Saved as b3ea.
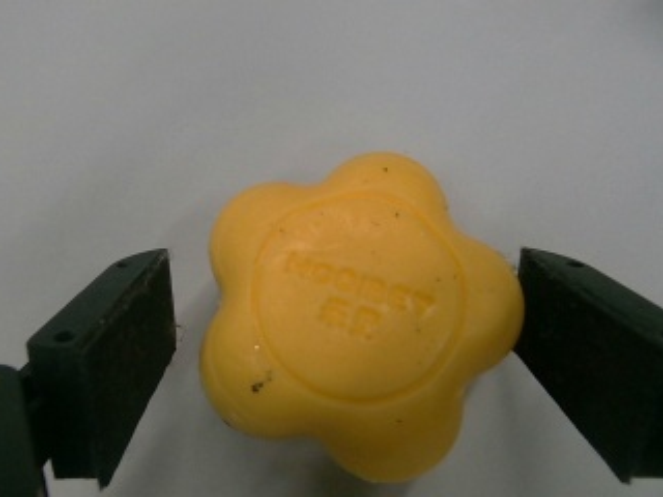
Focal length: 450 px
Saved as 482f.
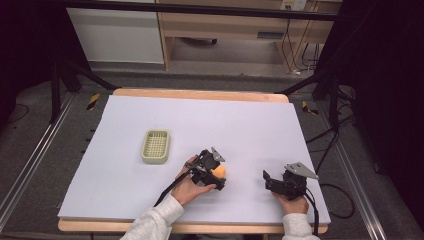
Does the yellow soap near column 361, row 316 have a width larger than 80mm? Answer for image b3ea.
no
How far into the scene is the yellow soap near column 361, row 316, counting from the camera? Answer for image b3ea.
82mm
